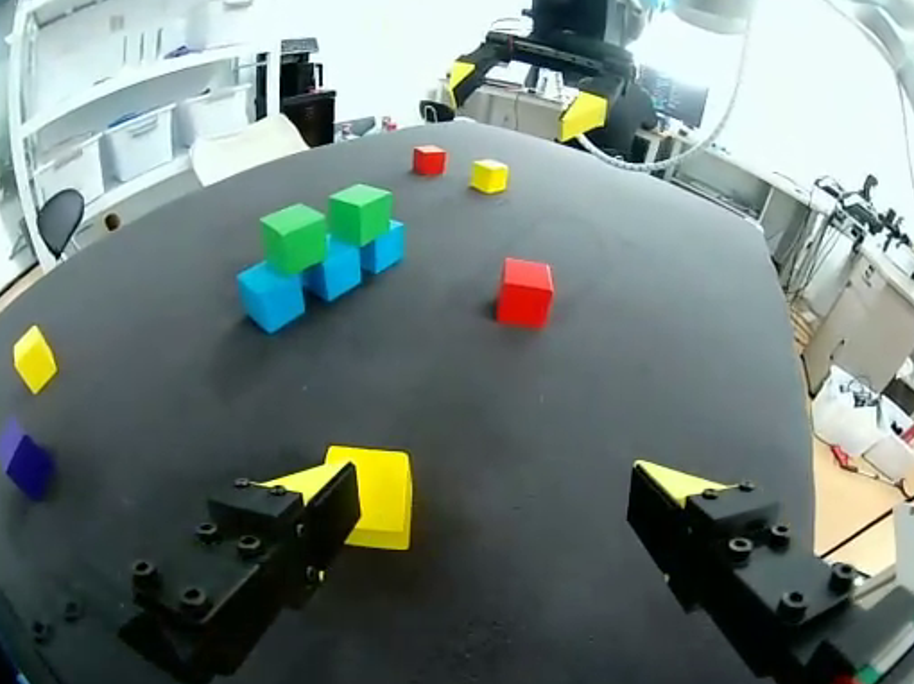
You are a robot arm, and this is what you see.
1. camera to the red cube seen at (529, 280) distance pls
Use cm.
Around 22.6 cm.
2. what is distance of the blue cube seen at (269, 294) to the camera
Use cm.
18.5 cm or so.
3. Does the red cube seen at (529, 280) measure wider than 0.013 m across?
yes
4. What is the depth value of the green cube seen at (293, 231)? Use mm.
That's 179 mm.
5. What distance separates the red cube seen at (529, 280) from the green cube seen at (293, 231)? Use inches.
Around 5.5 in.
